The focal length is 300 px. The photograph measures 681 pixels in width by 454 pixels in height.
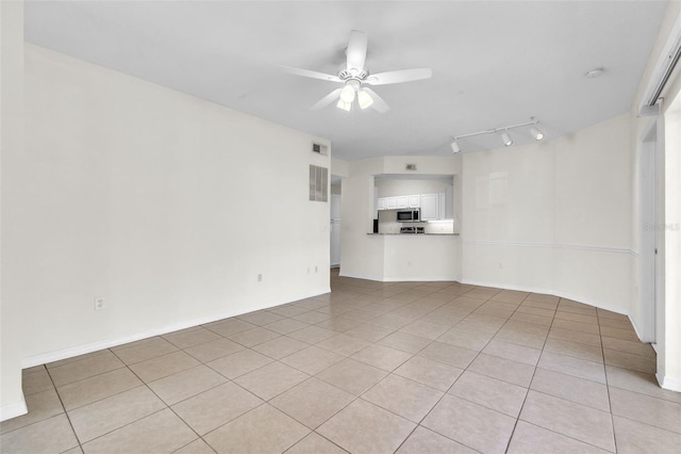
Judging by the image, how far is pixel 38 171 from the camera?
2.54 m

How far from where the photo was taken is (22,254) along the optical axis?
192 centimetres

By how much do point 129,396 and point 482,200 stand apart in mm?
6141

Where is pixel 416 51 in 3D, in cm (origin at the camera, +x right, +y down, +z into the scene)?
(66, -151, 258)

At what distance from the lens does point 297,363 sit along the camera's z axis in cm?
263

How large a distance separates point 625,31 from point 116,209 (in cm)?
467

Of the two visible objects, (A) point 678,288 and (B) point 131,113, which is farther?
(B) point 131,113

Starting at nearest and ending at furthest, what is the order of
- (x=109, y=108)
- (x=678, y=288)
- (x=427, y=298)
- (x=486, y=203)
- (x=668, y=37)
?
(x=668, y=37) < (x=678, y=288) < (x=109, y=108) < (x=427, y=298) < (x=486, y=203)

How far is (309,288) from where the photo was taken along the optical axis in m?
5.06

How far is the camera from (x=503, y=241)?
5.82 m

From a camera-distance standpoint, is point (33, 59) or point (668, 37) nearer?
point (668, 37)

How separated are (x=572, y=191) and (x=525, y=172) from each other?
2.91 feet

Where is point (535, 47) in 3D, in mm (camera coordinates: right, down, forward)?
(1652, -1517, 2521)

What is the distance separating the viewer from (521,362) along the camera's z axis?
267cm

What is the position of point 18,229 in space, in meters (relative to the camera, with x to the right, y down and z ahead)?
(-2.06, 0.02, 1.91)

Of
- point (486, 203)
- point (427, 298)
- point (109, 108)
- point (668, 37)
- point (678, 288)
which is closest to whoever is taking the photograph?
point (668, 37)

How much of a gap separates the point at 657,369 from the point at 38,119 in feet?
18.1

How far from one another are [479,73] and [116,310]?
431cm

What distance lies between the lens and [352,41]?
2180mm

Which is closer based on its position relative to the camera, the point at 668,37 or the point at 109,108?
the point at 668,37

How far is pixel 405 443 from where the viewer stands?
1.66 meters

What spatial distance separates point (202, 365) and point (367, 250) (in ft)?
15.1

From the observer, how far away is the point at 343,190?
7156 mm
